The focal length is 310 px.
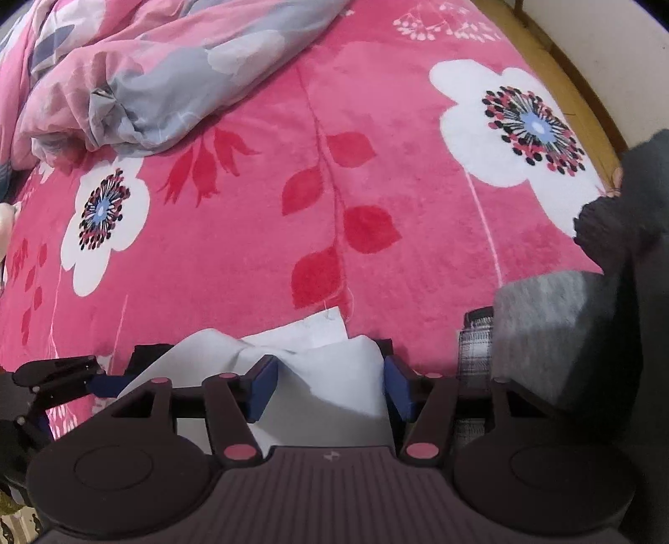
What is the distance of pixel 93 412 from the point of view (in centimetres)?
27.7

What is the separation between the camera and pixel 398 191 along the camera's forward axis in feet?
0.863

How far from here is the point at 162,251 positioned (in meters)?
0.310

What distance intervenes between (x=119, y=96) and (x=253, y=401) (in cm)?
41.9

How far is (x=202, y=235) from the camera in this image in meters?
0.302

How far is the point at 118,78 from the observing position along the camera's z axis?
265 millimetres

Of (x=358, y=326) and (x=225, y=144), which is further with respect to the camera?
(x=225, y=144)

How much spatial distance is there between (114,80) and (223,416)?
445mm

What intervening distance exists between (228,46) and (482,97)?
310 mm

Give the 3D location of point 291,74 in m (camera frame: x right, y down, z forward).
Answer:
(-0.053, -0.276, 0.333)

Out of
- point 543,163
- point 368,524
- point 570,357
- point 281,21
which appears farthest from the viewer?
point 281,21

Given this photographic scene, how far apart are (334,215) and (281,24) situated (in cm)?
29.2

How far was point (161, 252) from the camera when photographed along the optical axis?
0.310 meters

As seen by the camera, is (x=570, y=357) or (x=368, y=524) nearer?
(x=368, y=524)

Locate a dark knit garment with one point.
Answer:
(627, 209)

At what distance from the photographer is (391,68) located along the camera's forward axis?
0.996 ft

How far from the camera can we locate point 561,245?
0.216m

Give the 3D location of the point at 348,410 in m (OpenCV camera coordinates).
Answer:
(0.008, 0.057, 0.136)

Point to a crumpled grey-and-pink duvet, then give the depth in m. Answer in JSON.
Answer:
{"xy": [146, 75], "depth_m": 0.276}

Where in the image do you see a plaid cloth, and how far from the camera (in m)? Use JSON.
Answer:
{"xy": [477, 347], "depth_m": 0.166}
